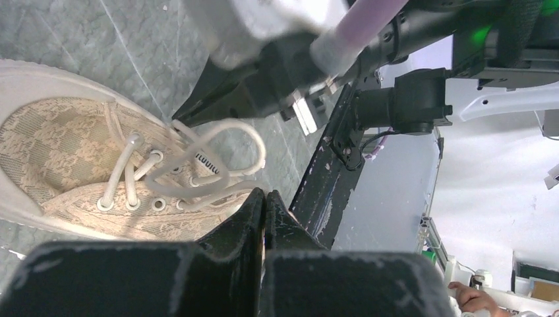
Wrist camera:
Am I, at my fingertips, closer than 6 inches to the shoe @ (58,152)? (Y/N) Y
